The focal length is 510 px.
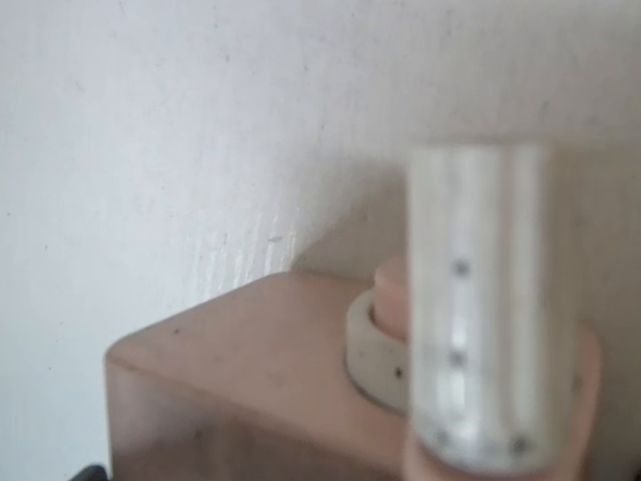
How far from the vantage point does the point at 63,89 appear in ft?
0.516

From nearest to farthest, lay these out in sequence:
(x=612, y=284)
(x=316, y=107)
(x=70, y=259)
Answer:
1. (x=612, y=284)
2. (x=316, y=107)
3. (x=70, y=259)

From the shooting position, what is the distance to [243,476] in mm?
78

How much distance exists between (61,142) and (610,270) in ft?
0.511

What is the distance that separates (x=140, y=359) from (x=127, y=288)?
0.077 m

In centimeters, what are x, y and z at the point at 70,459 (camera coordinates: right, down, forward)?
(-9.0, 7.3, 19.7)

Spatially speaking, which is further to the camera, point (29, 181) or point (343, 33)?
point (29, 181)

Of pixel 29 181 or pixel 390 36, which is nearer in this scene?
pixel 390 36

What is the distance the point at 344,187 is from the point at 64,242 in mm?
106

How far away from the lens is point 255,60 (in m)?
0.120

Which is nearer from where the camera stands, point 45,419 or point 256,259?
point 256,259

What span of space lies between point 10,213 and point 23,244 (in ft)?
0.037

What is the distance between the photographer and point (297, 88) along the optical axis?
0.116 metres

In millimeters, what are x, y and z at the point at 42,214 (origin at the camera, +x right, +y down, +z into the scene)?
(-91, -9, 176)

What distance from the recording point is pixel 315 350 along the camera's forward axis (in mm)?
91

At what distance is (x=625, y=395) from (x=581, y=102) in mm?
52

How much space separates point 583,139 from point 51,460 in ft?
0.689

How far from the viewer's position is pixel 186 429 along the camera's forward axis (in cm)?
8.2

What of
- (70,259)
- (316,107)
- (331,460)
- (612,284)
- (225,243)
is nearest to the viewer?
(331,460)

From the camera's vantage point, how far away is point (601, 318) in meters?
0.094

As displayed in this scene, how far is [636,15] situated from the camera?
0.081 m

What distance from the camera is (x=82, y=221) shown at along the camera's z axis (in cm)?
16.5

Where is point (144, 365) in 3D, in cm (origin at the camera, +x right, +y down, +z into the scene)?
(-2.8, 1.9, 8.7)
